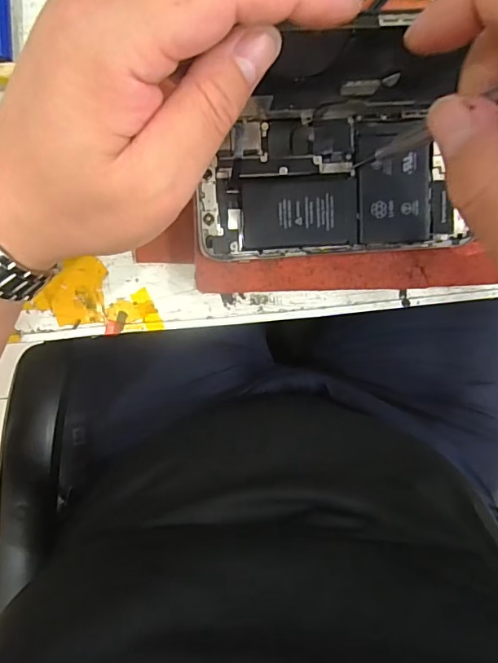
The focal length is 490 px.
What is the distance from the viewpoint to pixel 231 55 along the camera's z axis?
6.35 inches

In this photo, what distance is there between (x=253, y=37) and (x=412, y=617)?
0.246 metres

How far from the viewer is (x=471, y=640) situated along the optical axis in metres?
0.219

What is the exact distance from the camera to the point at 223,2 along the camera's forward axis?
13.8cm

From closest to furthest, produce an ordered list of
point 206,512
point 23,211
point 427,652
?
point 23,211, point 427,652, point 206,512

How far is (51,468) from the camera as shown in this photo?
0.376m

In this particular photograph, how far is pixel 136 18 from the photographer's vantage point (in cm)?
13.2

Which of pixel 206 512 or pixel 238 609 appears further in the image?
pixel 206 512

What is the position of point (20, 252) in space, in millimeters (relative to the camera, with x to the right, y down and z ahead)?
(-87, -30, 178)

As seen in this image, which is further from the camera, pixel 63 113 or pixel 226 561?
pixel 226 561

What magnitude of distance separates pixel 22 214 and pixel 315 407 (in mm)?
308

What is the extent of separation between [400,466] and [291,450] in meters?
0.072

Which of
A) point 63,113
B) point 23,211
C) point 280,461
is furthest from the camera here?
point 280,461

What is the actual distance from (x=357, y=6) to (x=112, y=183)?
0.098 metres

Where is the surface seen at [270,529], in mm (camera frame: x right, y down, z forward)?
(11, 109, 272)

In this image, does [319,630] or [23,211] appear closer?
[23,211]

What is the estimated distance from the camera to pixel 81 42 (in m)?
0.132

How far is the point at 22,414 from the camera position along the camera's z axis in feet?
1.250

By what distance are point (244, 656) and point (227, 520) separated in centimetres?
8.0

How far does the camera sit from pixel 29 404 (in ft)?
1.265

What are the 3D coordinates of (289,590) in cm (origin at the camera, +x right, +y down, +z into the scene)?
(1.8, 12.3, 23.6)

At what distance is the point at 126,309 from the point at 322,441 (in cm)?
17.9

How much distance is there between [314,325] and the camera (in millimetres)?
606
